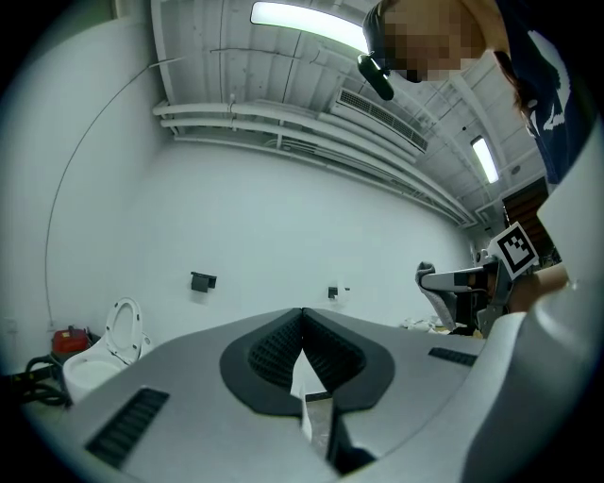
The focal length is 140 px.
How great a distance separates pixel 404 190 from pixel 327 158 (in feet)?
5.106

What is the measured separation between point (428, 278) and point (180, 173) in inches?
83.25

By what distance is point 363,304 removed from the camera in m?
1.411

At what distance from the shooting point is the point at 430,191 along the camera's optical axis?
200.4 centimetres

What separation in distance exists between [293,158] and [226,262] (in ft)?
4.973

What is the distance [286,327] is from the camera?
8.5cm

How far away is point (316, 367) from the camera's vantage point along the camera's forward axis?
8.4 cm

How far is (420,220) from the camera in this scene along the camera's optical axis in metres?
2.216

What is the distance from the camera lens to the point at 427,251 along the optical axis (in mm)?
2014

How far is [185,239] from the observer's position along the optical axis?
112.6 cm

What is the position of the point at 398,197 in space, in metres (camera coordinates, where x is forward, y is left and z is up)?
(2.184, -1.719, 0.738)

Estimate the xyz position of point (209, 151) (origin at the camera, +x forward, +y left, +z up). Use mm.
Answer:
(1457, 1156, 1116)

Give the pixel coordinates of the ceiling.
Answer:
(283,74)

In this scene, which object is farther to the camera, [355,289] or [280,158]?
[280,158]

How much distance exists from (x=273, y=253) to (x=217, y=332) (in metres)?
1.275

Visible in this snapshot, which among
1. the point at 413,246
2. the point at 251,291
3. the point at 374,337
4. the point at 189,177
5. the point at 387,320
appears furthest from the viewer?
the point at 413,246

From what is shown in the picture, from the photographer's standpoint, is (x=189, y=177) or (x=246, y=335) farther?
(x=189, y=177)

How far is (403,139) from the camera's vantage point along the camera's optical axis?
137.2 centimetres

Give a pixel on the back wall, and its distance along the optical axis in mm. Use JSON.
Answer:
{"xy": [283, 208], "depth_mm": 1490}
